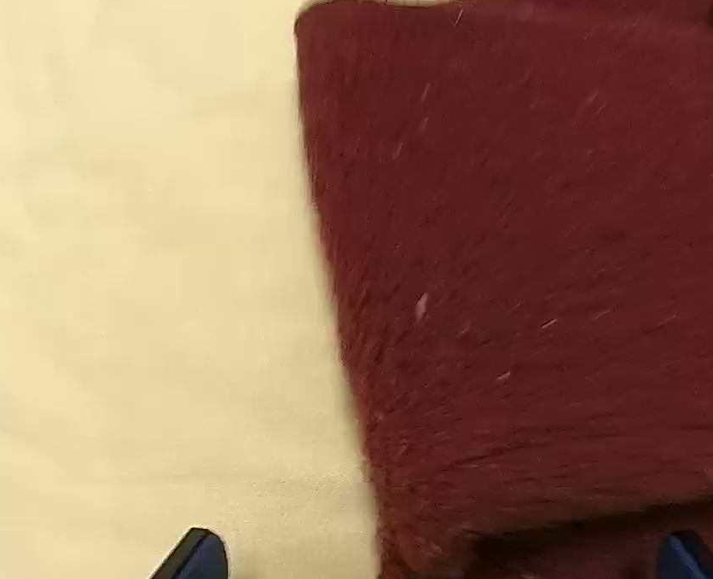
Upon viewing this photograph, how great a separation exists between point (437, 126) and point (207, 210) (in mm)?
78

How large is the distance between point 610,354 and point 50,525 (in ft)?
0.544

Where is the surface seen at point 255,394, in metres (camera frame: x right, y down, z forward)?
(-0.027, 0.027, 0.134)

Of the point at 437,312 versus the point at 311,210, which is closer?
the point at 437,312

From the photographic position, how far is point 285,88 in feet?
0.574

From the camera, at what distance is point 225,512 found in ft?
0.408

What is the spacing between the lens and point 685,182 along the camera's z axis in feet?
0.361

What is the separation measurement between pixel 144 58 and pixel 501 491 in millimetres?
218

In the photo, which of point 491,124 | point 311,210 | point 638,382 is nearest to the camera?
point 638,382

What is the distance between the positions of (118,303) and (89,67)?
5.38 inches

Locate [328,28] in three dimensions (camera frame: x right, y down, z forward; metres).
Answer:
(-0.010, -0.071, 0.131)

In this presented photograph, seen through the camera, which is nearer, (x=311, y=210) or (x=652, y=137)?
(x=652, y=137)

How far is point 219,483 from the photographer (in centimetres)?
12.8

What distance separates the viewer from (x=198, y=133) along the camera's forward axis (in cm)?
17.5

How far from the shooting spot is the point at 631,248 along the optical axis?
10.6 cm

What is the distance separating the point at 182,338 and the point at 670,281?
12.8cm

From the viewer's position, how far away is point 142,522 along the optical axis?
128 millimetres

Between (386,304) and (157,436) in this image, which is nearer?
(386,304)

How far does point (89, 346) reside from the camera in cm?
15.3

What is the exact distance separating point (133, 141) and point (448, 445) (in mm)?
160

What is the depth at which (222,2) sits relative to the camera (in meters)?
0.207

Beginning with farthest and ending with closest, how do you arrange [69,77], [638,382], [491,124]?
[69,77] → [491,124] → [638,382]

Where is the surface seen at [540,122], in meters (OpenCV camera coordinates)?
(0.042, -0.042, 0.118)
